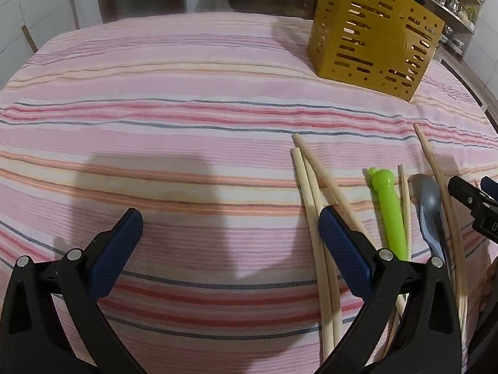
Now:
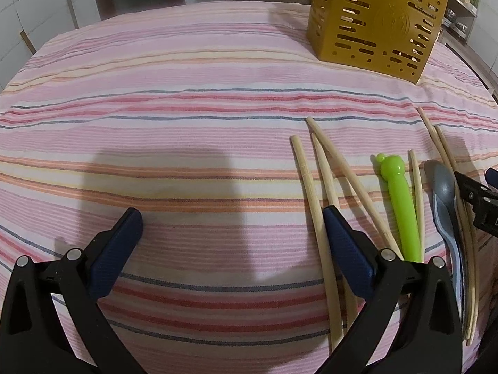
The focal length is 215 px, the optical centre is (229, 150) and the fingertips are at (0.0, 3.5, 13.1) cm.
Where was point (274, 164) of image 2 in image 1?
[275, 173]
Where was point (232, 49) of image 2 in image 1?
[237, 62]
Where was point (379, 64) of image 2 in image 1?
[375, 83]
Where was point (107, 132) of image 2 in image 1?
[116, 136]
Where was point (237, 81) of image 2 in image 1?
[241, 94]
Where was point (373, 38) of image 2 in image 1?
[370, 58]
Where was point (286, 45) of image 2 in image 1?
[288, 60]
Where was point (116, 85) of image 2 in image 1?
[124, 90]
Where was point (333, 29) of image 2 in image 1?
[334, 48]
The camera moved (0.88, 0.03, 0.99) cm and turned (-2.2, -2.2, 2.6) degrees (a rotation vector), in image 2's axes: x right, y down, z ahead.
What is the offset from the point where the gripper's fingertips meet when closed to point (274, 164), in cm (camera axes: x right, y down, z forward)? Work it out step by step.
Match in image 1: (275, 173)
Lens distortion: too large to triangulate
Estimated depth ≈ 12.4 cm
Right of the camera = (x - centre x) * depth / focal length = (274 - 229) * 12.4 / 215 = 2.6 cm
Down from the camera = (y - centre y) * depth / focal length = (164 - 150) * 12.4 / 215 = 0.8 cm
Offset = (right, down, depth) - fingertips = (2.6, 0.8, 12.4) - (0.0, 3.5, 13.1) = (2.6, -2.7, -0.7) cm
Between the fingers? no
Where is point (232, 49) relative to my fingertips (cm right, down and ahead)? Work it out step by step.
Match in image 1: (237, 62)
Lens distortion: small
With the camera's turn undone = (237, 62) rotated by (2.2, 2.2, -2.6) degrees = (241, 52)
Parallax in x = 241 - 232 = 9 px, too small to triangulate
Estimated depth ≈ 20.2 cm
Right of the camera ≈ 0.3 cm
Down from the camera ≈ -10.2 cm
Offset = (right, down, depth) - fingertips = (0.3, -10.2, 20.2) - (0.0, 3.5, 13.1) = (0.3, -13.7, 7.1) cm
Between the fingers? no
